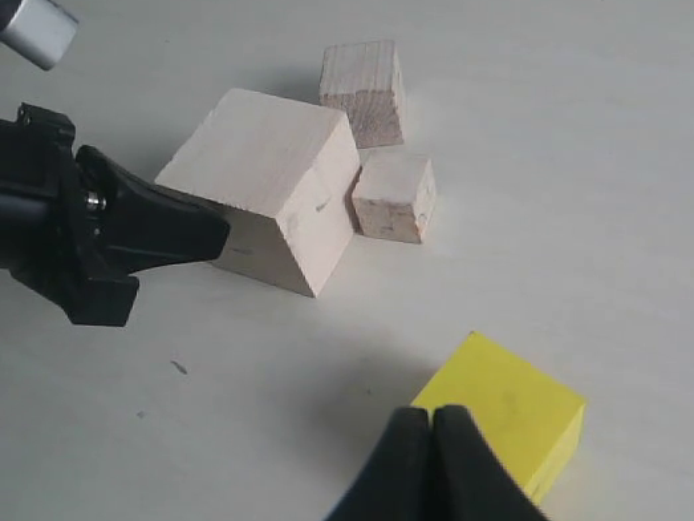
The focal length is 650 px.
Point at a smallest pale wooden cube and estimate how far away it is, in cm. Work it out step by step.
Position in the image: (396, 189)
Edges: (388, 238), (401, 152)
Size in the image = √((401 − 388)² + (238 − 152)²) = 87 px
True size ≈ 5.3 cm
Distance = focal length × true size / size in the image = 650 × 5.3 / 87 = 39.6 cm
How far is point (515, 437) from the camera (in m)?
0.271
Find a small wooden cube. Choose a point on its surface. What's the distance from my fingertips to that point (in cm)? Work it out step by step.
Where the fingertips would meet: at (430, 457), depth ≈ 12.0 cm
Small wooden cube: at (275, 160), depth ≈ 35.5 cm
Forward = object depth − fingertip depth = 35.5 − 12.0 = 23.5 cm
Right of the fingertips ≈ -8.1 cm
Down from the fingertips ≈ -9.5 cm
Straight-line distance = √(forward² + right² + down²) = √(23.5² + (-8.1)² + (-9.5)²) = 26.6 cm
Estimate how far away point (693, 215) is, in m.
0.391
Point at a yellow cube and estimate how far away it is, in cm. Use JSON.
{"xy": [528, 417], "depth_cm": 27.5}
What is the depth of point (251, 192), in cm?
34.3
